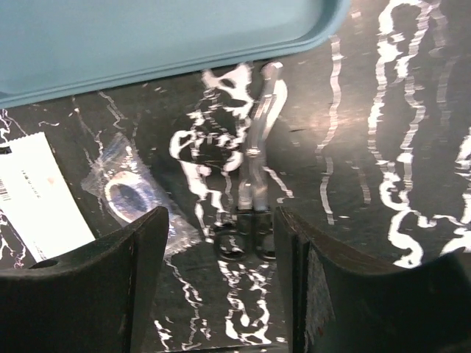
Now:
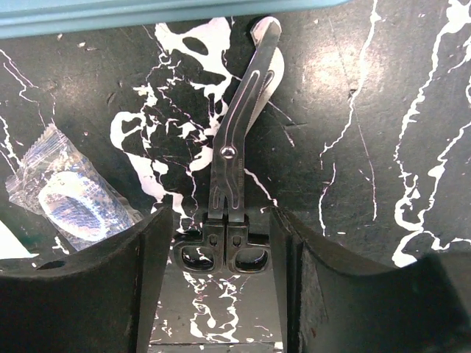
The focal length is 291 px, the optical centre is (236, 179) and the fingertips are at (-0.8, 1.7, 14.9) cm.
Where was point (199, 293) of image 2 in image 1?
[234, 286]
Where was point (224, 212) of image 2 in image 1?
[250, 203]
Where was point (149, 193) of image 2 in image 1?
[195, 192]
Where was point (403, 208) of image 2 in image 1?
[389, 190]
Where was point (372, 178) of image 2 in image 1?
[358, 167]
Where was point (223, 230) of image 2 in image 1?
[251, 218]
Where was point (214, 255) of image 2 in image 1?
[245, 244]
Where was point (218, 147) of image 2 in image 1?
[245, 149]
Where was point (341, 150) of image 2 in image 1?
[332, 147]
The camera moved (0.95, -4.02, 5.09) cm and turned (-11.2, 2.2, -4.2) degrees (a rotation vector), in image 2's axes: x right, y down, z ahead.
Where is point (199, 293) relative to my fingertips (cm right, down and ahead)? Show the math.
Match in image 1: (234, 286)
Lens distortion: small
Corrected for the turn = (234, 286) rotated by (11.2, -2.2, 4.2) degrees = (218, 224)
Parallax in y = 224 - 293 = -69 px
Pixels from centre = 224 - 179 = 45 px
Depth = (focal length * move down - pixels from centre * move ahead) / parallax = (291 * (-4.02) - 45 * 5.09) / (-69) = (-1169.82 - 229.05) / (-69) = -1398.87 / (-69) = 20.3 cm
Right of the camera = (x - centre x) * depth / focal length = (199 - 236) * 20.3 / 291 = -2.6 cm
Down from the camera = (y - centre y) * depth / focal length = (293 - 179) * 20.3 / 291 = 8.0 cm
Offset = (right, down, depth) - fingertips = (-2.6, 8.0, 20.3) - (-0.8, 1.7, 14.9) = (-1.8, 6.3, 5.4) cm
Between the fingers? no
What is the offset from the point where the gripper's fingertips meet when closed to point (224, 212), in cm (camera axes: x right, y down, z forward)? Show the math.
Match in image 1: (250, 203)
Lens distortion: small
Corrected for the turn = (250, 203) rotated by (11.2, -2.2, 4.2) degrees = (239, 147)
Parallax in y = 147 - 212 = -65 px
Pixels from centre = 147 - 179 = -32 px
Depth = (focal length * move down - pixels from centre * move ahead) / parallax = (291 * (-4.02) - (-32) * 5.09) / (-65) = (-1169.82 - (-162.88)) / (-65) = -1006.94 / (-65) = 15.5 cm
Right of the camera = (x - centre x) * depth / focal length = (224 - 236) * 15.5 / 291 = -0.6 cm
Down from the camera = (y - centre y) * depth / focal length = (212 - 179) * 15.5 / 291 = 1.8 cm
Offset = (right, down, depth) - fingertips = (-0.6, 1.8, 15.5) - (-0.8, 1.7, 14.9) = (0.2, 0.1, 0.6) cm
Between the fingers? yes
